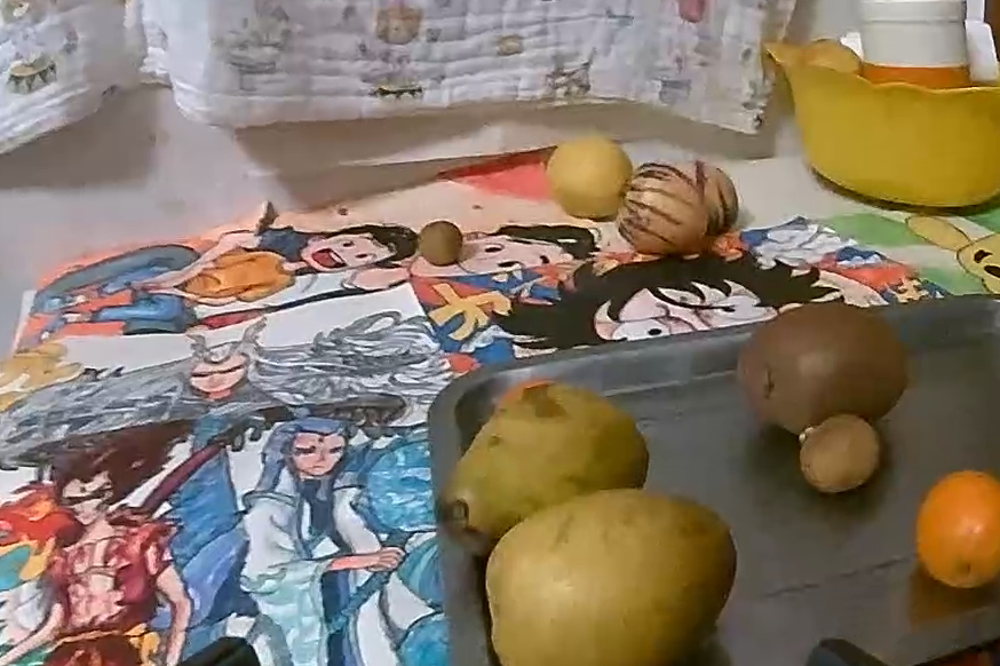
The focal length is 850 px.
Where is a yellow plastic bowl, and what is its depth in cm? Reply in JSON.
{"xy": [896, 144], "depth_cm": 50.3}
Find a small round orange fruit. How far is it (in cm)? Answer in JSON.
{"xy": [966, 516], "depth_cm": 22.2}
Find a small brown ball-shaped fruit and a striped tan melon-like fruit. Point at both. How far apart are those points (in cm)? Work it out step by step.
Small brown ball-shaped fruit: at (839, 454), depth ≈ 27.4 cm
Striped tan melon-like fruit: at (660, 216), depth ≈ 46.5 cm
Offset in the image plane ≈ 13.5 cm
Depth offset = 46.5 - 27.4 = 19.1 cm
Total distance = √(offset in the image plane² + depth offset²) = √(13.5² + 19.1²) = 23.4 cm
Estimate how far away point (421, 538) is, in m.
0.287
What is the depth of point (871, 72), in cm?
52.7
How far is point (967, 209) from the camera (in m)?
0.544
